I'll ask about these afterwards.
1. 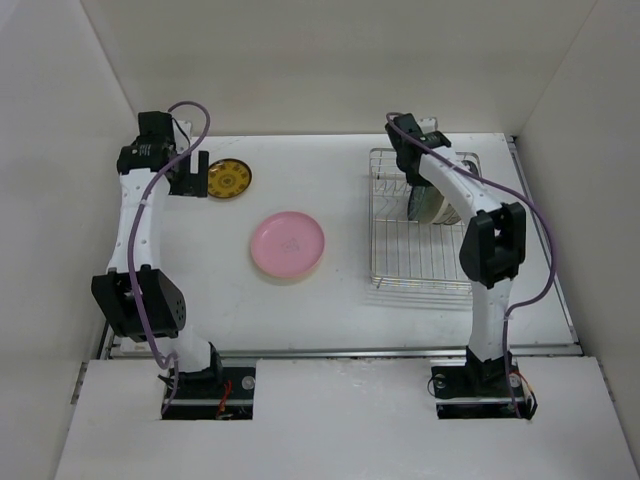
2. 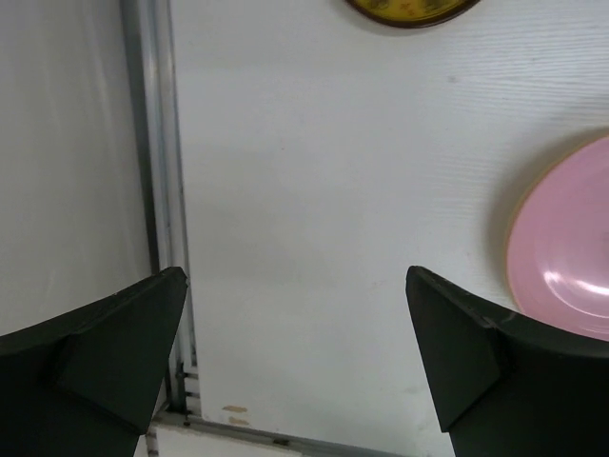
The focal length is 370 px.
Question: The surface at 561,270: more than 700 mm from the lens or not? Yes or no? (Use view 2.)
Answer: No

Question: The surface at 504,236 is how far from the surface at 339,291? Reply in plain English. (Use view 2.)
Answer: Estimated: 162 mm.

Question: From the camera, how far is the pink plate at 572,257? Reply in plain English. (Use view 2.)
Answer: 313 mm from the camera.

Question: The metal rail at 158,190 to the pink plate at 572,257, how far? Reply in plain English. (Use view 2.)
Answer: Looks like 405 mm.

